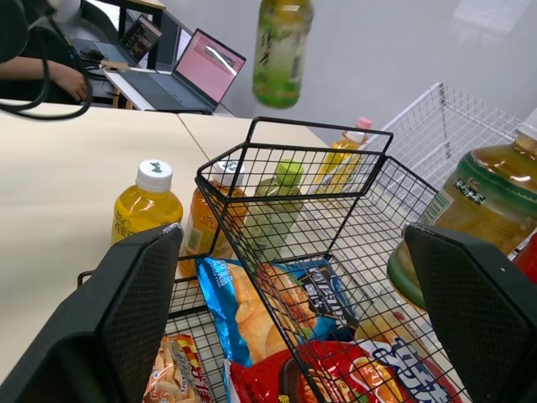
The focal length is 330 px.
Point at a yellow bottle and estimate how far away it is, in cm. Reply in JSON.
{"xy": [148, 205], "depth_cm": 30.2}
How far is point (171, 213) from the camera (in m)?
0.314
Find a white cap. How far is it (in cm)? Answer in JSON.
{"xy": [153, 178], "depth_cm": 29.6}
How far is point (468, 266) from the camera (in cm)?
7.1
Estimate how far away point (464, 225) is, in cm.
21.9
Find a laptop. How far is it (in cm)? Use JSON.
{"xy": [198, 62], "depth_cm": 124.0}
